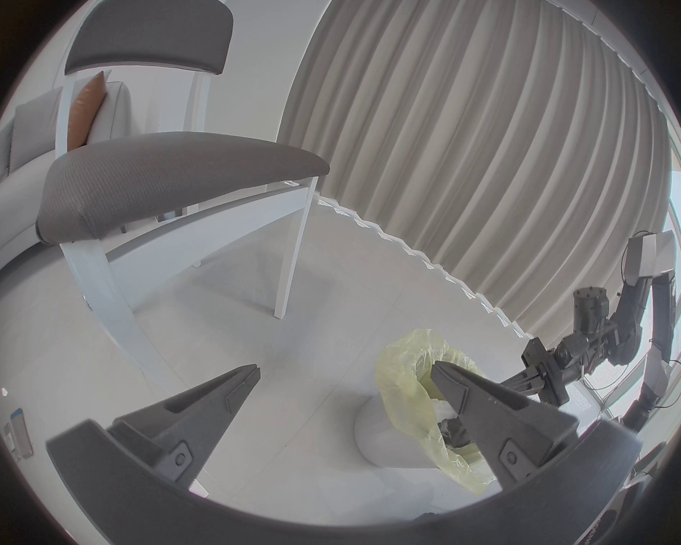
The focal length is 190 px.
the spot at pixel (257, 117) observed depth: 1.318m
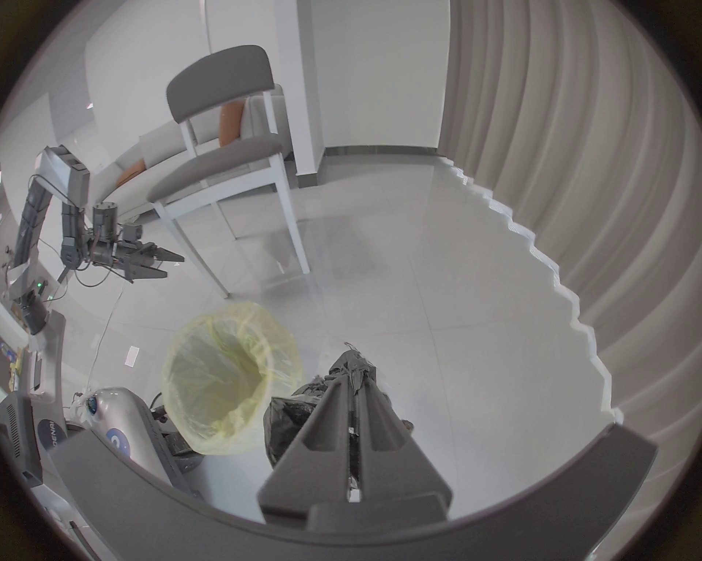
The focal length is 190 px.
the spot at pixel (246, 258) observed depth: 0.772m
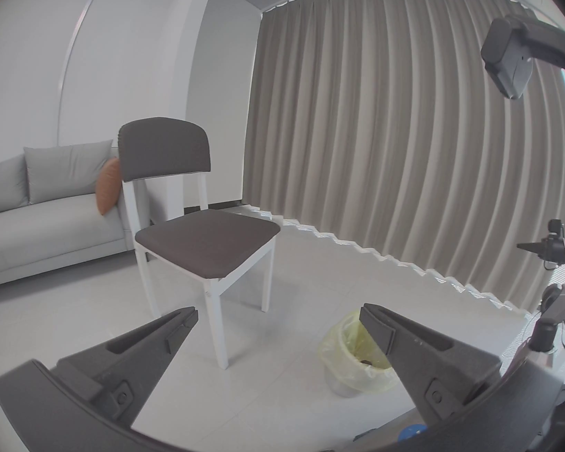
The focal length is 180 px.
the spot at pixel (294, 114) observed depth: 1.729m
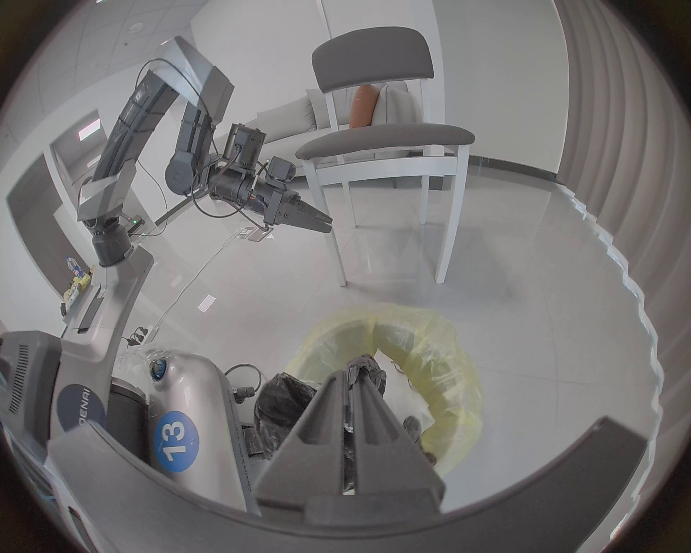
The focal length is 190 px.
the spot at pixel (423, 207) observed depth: 0.779m
